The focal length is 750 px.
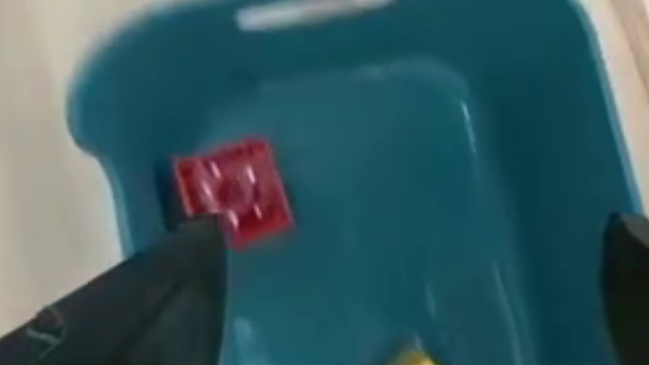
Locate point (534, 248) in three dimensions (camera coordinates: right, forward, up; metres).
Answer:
(0.074, 0.264, -0.023)

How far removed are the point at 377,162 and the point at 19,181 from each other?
5.03 inches

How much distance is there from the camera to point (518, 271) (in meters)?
0.272

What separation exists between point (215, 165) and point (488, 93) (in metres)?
0.100

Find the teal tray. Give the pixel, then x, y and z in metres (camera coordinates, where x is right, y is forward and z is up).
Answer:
(121, 95), at (-0.057, 0.214, 0.025)

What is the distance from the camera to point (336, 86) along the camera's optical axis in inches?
10.79

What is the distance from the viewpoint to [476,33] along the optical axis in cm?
24.2

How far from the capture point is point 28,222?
27.1 cm

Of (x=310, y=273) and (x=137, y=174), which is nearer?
(x=137, y=174)

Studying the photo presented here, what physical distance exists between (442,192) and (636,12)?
10.7 centimetres

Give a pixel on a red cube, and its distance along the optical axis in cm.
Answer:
[234,190], 25.8 cm

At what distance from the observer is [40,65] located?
0.274 m

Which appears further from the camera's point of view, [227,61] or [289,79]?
[289,79]

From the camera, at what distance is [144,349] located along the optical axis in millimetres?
75

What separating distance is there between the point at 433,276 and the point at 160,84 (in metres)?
0.118

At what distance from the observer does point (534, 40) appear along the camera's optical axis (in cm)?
22.3

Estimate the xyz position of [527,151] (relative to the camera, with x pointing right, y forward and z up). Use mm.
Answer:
(69, 252, 11)

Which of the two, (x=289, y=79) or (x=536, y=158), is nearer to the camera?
(x=536, y=158)

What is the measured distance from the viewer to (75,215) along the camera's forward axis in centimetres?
27.2
